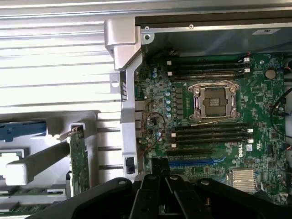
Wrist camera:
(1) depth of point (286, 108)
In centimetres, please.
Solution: From the viewpoint of this photo, point (286, 108) is 35.2 cm away.
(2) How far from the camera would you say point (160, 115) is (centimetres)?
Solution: Point (160, 115) is at a depth of 35.2 cm.
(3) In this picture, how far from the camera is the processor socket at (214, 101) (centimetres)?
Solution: The processor socket at (214, 101) has a depth from the camera of 35.2 cm.
